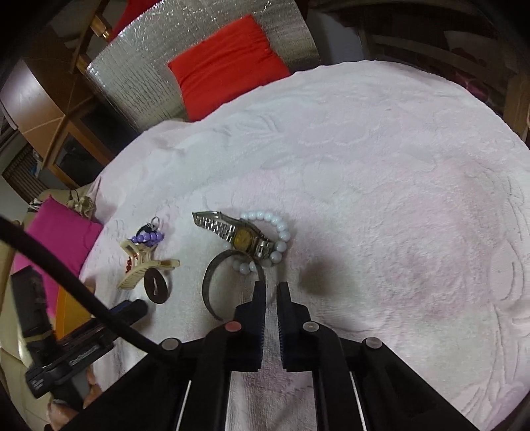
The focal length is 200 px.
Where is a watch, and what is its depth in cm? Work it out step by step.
Pixel: (241, 234)
Endpoints: (226, 241), (240, 219)
Apparent size = sqrt((240 - 226)^2 + (241 - 219)^2) = 26 px
Real size ≈ 2.4 cm
Distance = focal length * real size / apparent size = 200 * 2.4 / 26 = 18.5 cm
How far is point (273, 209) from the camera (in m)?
0.190
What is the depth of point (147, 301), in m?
0.211
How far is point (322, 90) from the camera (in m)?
0.297
